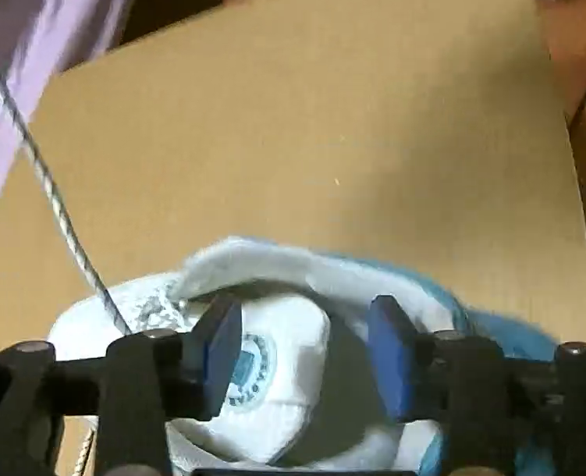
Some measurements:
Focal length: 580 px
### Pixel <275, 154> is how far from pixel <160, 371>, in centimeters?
Around 28.5 cm

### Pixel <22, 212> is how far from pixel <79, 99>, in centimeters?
Around 12.9 cm

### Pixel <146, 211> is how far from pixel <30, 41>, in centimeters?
Around 45.0 cm

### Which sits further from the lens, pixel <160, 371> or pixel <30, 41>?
Pixel <30, 41>

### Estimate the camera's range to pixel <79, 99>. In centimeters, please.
Around 54.3 cm

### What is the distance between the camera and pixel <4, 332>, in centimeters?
Around 42.7 cm

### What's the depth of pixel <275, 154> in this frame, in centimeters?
Around 37.6 cm

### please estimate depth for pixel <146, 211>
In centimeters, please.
Around 41.1 cm

